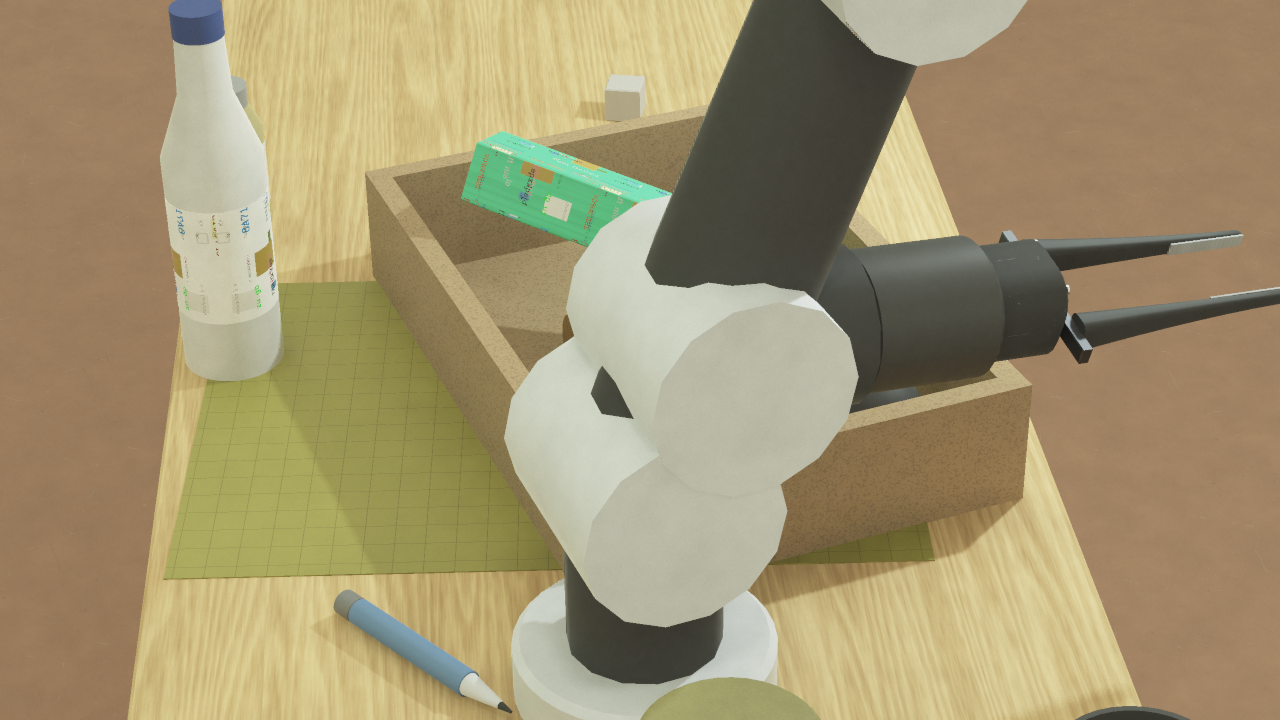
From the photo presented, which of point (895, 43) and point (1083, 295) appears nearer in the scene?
point (895, 43)

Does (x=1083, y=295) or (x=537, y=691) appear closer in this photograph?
(x=537, y=691)

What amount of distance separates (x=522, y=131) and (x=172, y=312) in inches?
50.36

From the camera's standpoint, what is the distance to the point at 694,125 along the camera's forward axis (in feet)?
5.429

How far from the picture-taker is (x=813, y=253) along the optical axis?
113.5 cm

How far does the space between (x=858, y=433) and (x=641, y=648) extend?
0.199 m

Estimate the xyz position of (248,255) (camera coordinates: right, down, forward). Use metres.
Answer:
(-0.229, -0.061, 1.488)

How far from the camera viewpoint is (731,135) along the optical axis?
1.117 meters

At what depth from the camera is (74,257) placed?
10.172ft

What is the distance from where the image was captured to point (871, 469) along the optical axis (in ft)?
4.471

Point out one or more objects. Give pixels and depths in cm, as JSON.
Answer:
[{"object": "bottle", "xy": [218, 209], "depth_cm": 146.5}]

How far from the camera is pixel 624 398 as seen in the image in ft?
3.816

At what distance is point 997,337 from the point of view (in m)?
1.205

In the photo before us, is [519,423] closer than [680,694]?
No

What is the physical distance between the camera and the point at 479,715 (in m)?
1.265

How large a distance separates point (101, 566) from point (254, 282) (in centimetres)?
114.4

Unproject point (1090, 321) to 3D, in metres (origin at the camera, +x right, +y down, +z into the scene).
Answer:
(0.217, -0.019, 1.227)

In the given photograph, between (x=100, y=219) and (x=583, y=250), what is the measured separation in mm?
1660
